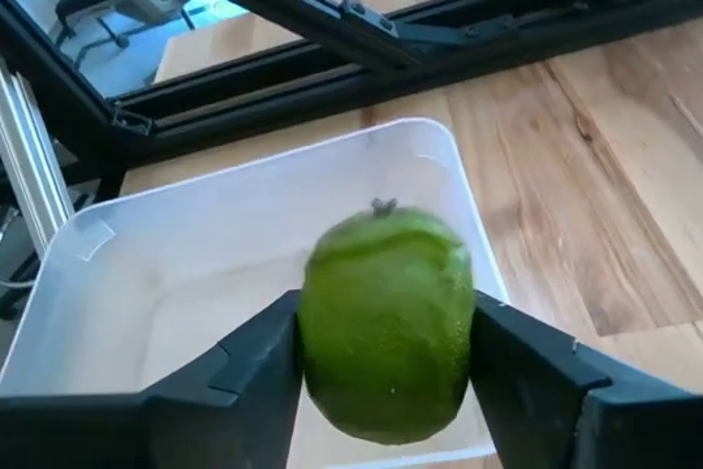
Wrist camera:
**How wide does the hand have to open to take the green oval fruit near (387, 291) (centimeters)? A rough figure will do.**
Somewhere near 4 centimeters.

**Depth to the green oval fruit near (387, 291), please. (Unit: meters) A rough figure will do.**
Estimated at 0.09 meters.

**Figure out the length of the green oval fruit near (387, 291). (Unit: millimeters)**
Roughly 52 millimeters at its longest.

